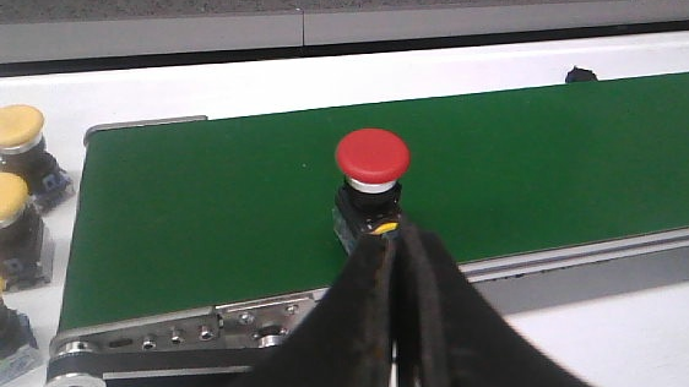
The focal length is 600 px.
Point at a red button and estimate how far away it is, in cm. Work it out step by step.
Pixel: (372, 156)
Edge pixels: (336, 156), (408, 156)
Size in the image = 408 - 336 = 72 px
True size ≈ 3.7 cm
Depth = focal length * true size / size in the image = 600 * 3.7 / 72 = 30.8 cm
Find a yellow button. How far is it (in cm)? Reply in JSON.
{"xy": [20, 119], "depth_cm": 39.9}
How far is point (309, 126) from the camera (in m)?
0.424
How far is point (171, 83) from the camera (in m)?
0.548
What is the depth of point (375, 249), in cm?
10.8
